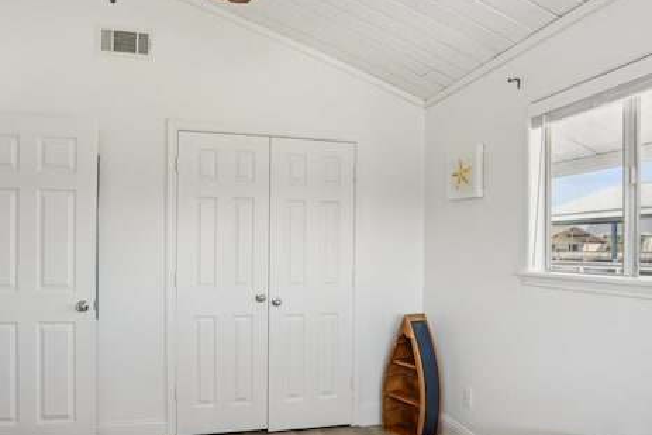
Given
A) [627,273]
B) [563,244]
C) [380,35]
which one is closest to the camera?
[627,273]

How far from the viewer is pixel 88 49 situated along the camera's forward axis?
265 cm

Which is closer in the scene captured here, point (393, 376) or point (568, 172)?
point (568, 172)

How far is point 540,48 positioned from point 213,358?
263 centimetres

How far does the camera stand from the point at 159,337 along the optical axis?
2.63m

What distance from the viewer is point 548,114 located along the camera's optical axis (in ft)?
7.50

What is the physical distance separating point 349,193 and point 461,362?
1378 millimetres

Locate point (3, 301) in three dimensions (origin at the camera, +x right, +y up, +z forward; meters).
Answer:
(-1.92, -0.50, 2.30)

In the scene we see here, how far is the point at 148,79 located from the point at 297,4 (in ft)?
3.51

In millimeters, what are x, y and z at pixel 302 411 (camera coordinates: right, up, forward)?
(-177, -1395, 2891)

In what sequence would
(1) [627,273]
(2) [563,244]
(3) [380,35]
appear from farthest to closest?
(3) [380,35] > (2) [563,244] > (1) [627,273]

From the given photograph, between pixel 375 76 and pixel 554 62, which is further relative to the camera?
pixel 375 76

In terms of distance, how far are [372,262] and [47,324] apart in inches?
86.4

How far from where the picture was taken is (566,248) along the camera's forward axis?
7.35 ft

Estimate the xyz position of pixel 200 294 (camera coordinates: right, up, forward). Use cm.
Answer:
(-86, -53, 275)

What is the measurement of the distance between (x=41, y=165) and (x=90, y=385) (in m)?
1.36

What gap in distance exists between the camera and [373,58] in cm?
299

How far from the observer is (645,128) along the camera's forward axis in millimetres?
1905

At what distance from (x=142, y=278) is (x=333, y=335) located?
4.56ft

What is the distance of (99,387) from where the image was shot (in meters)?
2.49

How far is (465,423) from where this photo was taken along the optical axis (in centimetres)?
267

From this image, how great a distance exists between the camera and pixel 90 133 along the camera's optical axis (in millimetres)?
2480

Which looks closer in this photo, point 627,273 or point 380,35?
point 627,273
